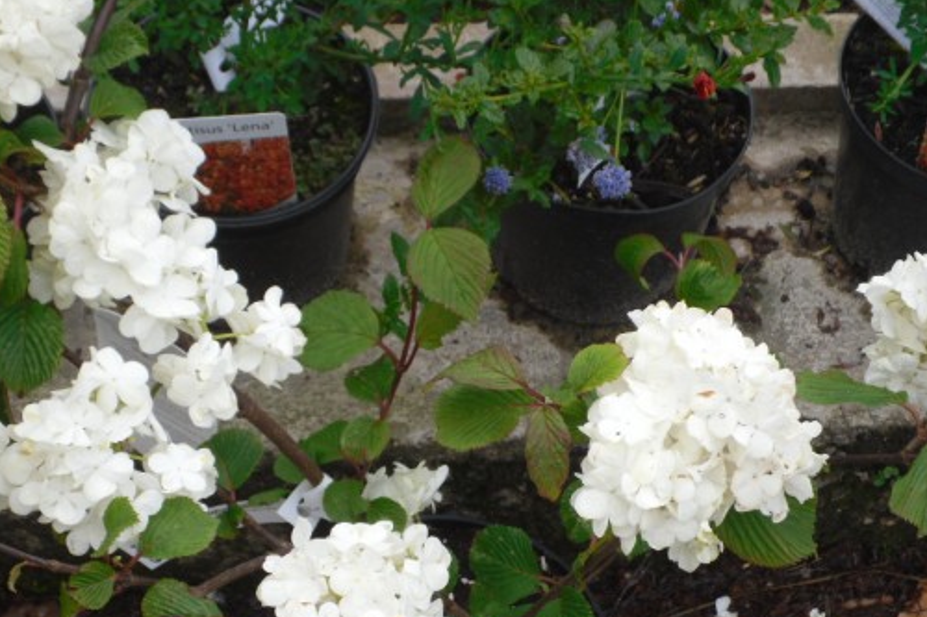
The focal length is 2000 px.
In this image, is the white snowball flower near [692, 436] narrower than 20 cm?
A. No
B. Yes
B.
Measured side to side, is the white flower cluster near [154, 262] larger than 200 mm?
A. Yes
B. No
B.
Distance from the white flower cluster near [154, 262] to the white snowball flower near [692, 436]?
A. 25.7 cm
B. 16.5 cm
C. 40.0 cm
A.
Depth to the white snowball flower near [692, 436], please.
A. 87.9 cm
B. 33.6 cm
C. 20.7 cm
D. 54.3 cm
A.
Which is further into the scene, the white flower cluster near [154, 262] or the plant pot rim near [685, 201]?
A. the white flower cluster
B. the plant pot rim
B.
